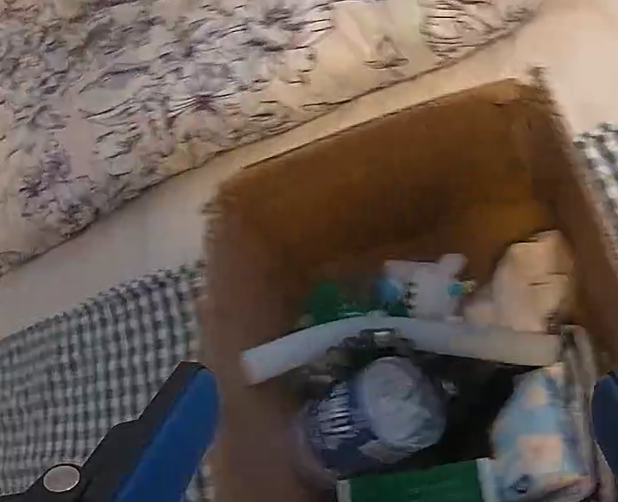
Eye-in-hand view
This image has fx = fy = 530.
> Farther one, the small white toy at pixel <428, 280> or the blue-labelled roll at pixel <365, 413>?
small white toy
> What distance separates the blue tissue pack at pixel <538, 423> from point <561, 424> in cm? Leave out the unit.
1.4
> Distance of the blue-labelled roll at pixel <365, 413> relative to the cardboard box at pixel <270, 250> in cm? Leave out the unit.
14.2
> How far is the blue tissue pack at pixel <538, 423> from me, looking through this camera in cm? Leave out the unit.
28.1
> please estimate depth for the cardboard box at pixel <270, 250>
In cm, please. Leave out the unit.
38.4
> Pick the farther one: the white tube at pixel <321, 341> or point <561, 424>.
white tube at pixel <321, 341>
